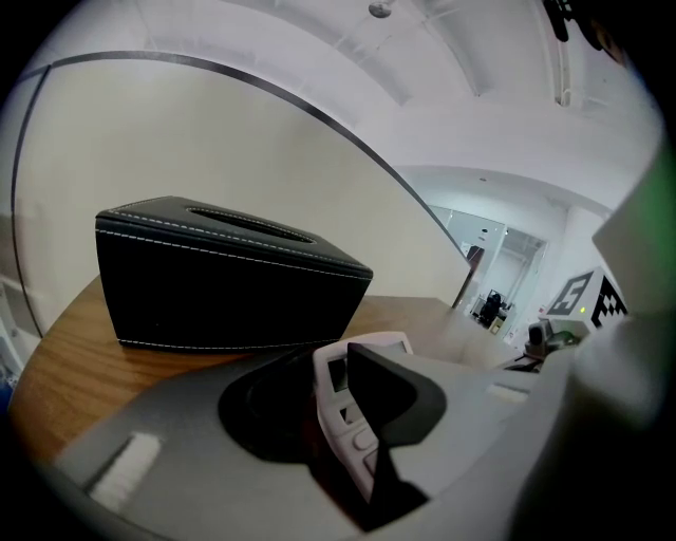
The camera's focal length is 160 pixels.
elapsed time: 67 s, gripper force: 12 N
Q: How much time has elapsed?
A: 67 seconds have elapsed.
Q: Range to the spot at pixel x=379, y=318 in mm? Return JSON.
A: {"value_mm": 283}
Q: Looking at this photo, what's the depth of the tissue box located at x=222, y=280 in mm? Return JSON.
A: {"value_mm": 83}
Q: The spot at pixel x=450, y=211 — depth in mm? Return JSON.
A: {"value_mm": 3387}
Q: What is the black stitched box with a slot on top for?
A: Holding and dispensing tissues
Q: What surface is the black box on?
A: It is on a brown wood-grain tabletop.
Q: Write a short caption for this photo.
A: A robot gripper's view of a white handheld device near a black box in a bright room.
